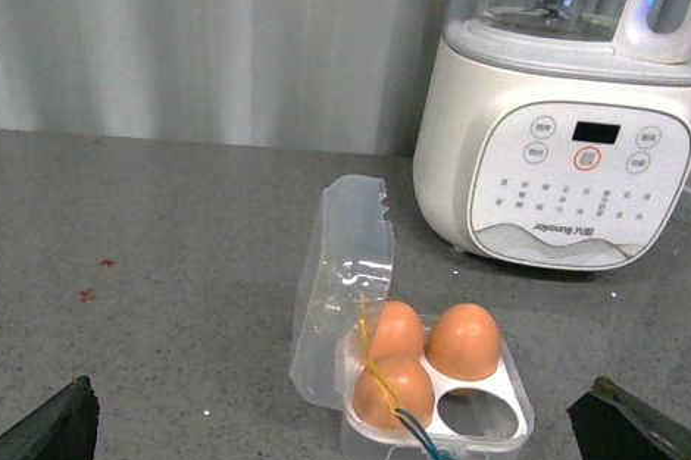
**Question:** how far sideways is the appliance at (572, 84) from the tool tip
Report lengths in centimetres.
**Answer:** 19.2 centimetres to the right

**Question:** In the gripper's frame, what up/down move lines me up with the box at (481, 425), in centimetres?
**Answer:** 15.9 centimetres down

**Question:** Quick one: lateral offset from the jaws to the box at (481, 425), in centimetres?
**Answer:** 9.9 centimetres to the right

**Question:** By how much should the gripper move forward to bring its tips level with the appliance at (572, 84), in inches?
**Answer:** 13.3 inches

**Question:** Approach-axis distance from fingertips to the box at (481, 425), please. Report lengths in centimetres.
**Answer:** 15.7 centimetres

